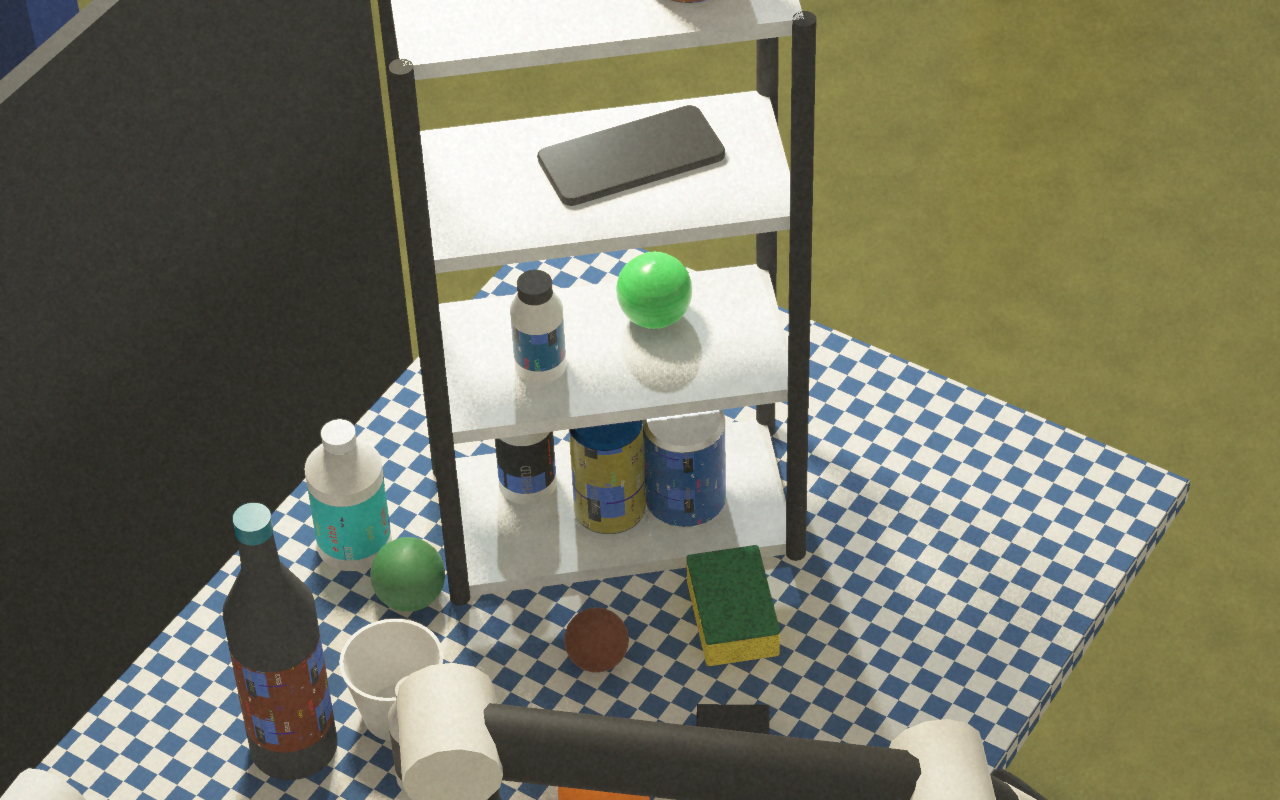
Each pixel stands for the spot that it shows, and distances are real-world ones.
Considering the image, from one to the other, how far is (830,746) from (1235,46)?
2277mm

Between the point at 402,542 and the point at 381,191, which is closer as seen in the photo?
the point at 402,542

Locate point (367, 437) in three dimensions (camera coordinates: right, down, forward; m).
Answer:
(-0.258, 0.035, 2.866)

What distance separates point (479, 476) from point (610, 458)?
0.18 meters

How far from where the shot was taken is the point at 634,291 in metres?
2.60

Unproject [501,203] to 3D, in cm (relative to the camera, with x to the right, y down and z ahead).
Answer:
(-11.3, -16.0, 246.3)

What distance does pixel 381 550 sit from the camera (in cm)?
269.5

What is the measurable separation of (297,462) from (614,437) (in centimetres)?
69.4

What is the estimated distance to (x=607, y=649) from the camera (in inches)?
103.54

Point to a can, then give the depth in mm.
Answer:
(608, 476), 2693 mm

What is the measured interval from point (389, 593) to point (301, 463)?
62.6 cm

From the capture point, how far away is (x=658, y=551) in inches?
107.89

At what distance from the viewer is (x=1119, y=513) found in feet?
9.11

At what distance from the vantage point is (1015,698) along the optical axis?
8.645ft

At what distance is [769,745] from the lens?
2141 millimetres

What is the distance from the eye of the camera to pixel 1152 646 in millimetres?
3482

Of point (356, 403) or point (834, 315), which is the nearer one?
point (356, 403)

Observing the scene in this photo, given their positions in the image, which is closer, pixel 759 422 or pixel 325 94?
pixel 759 422
